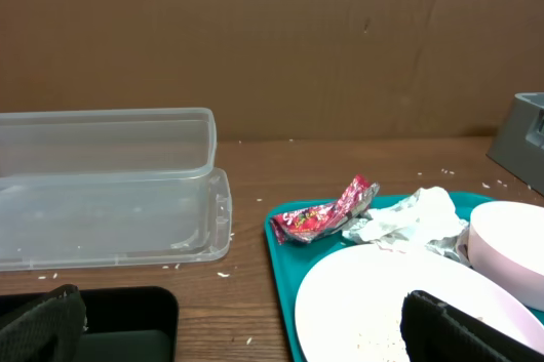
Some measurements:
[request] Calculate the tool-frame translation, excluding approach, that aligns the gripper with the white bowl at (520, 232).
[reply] right 29.1 cm and down 12.4 cm
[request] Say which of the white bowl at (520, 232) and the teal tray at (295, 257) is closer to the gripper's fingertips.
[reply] the teal tray
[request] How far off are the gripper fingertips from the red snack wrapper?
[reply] 27.9 cm
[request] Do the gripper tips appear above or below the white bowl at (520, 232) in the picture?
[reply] below
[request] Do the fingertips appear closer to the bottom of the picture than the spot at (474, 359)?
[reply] no
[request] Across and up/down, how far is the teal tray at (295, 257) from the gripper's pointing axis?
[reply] right 5.3 cm and down 14.7 cm
